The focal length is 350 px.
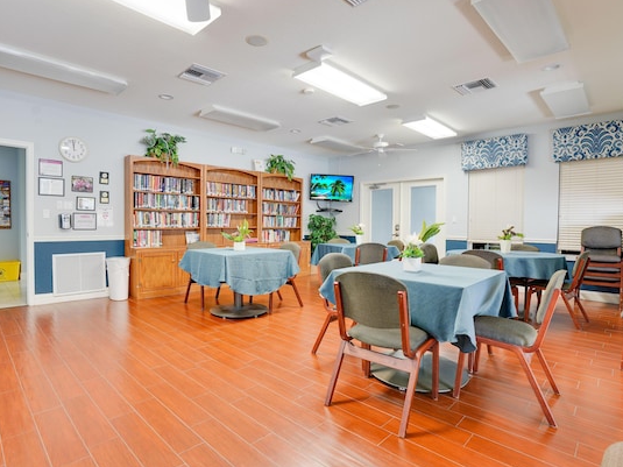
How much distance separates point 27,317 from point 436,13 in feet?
18.2

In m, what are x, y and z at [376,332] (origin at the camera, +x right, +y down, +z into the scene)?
(0.43, 0.66, 2.37)

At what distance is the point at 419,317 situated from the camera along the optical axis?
238 cm

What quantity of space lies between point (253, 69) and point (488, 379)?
378cm

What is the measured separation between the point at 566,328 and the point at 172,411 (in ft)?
14.3

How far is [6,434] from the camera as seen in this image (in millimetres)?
1918

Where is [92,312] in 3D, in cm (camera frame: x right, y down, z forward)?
(-290, 105, 454)

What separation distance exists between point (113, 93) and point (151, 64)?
1.13m

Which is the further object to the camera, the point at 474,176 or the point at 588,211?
the point at 474,176

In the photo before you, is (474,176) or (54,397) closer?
(54,397)

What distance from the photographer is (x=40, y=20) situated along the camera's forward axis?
114 inches

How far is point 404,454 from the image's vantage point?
1890 millimetres

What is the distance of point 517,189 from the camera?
6605 millimetres

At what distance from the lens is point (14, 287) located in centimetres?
622

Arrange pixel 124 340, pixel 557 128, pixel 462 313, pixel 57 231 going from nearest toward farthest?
pixel 462 313, pixel 124 340, pixel 57 231, pixel 557 128

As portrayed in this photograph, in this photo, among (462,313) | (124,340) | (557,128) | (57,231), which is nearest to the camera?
(462,313)

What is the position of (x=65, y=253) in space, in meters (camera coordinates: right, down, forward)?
(-3.69, 0.30, 5.13)

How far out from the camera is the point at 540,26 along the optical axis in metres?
3.00

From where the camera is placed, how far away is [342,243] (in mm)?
6566

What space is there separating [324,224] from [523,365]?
6483mm

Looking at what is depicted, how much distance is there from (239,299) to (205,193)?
2651 millimetres

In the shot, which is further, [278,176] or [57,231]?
[278,176]

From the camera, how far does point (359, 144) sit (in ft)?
25.7
